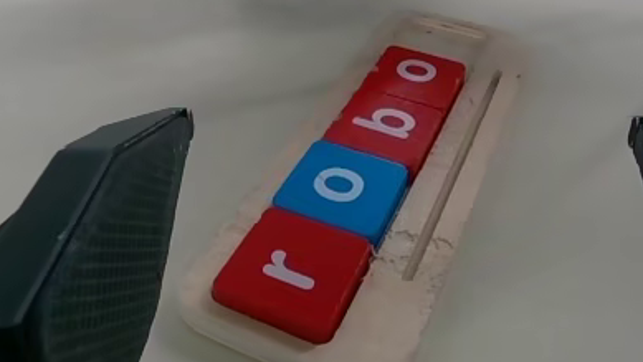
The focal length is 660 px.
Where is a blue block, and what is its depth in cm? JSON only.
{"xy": [346, 189], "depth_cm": 17.9}
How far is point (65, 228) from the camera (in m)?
0.06
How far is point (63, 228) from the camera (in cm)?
6.4
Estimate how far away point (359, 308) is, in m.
0.15
